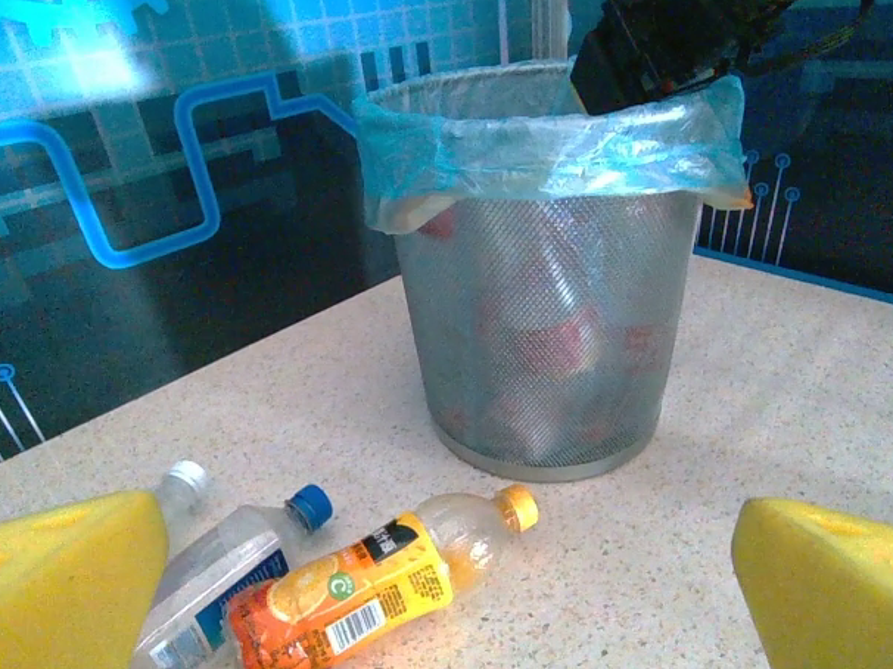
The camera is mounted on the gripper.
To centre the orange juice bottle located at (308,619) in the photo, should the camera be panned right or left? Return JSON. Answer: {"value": "left"}
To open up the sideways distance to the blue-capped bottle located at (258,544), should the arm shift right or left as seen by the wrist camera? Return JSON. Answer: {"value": "right"}
